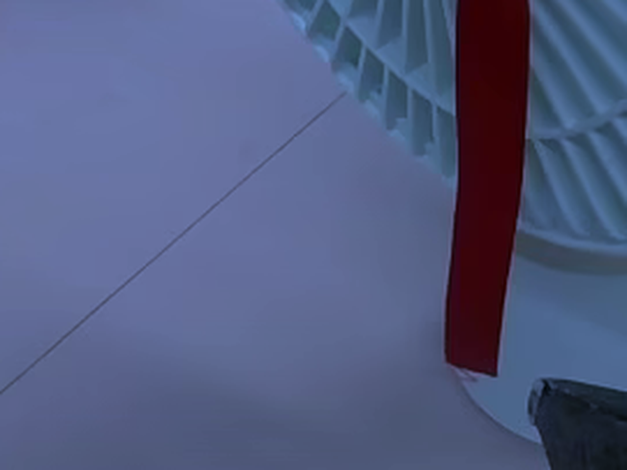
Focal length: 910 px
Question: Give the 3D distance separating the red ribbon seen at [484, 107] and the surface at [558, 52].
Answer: Approx. 1.4 cm.

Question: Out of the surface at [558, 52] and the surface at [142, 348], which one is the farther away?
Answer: The surface at [142, 348].

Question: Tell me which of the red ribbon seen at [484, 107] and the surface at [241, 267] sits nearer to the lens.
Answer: The red ribbon seen at [484, 107].

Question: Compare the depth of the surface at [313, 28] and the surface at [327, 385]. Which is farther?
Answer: The surface at [327, 385].

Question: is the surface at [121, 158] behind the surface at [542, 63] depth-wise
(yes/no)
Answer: Yes.

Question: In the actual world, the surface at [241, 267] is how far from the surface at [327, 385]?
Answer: Approx. 6.2 cm.

